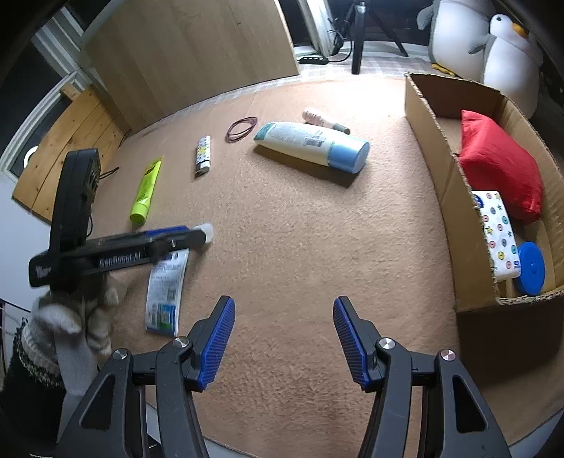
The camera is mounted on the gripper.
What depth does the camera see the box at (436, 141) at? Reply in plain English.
Maybe 139 mm.

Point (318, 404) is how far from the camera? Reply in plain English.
I'd estimate 136 mm.

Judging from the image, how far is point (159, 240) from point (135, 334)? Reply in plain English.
Somewhere around 163 mm.

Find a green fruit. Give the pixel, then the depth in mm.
I can't answer that: there isn't a green fruit in the photo.

